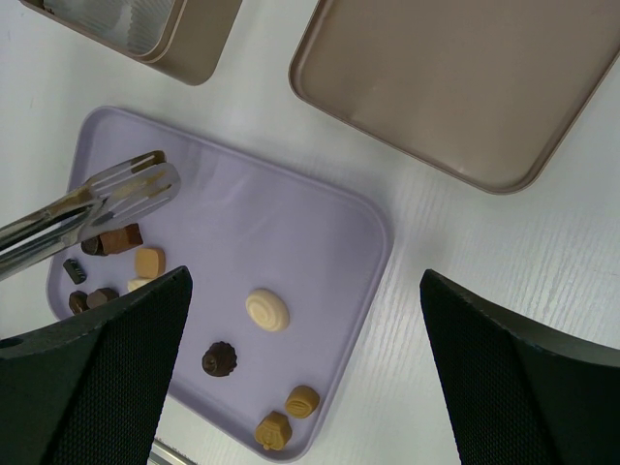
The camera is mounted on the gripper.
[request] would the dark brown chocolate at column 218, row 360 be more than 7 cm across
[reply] No
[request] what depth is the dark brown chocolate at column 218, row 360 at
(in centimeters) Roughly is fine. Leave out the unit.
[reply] 31
